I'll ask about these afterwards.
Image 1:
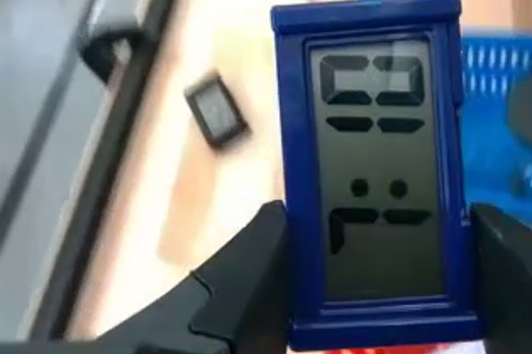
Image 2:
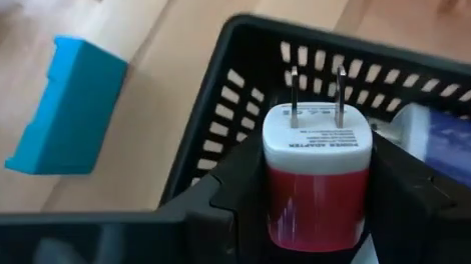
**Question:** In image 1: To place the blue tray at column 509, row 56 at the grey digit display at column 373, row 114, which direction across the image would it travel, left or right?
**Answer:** Left

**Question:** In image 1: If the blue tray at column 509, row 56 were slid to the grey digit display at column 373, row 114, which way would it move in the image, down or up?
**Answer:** Down

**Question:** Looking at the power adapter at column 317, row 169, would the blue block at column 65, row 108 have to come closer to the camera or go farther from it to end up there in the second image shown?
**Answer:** Closer

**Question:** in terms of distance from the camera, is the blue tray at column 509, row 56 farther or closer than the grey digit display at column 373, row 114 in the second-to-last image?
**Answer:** Farther

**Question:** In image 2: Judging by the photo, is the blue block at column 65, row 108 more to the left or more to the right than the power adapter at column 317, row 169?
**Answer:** Left

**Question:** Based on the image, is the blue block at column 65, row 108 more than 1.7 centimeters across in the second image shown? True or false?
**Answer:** True

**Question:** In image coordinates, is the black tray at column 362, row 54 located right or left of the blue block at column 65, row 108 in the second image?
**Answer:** Right

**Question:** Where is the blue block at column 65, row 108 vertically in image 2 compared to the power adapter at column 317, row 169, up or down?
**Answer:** Up

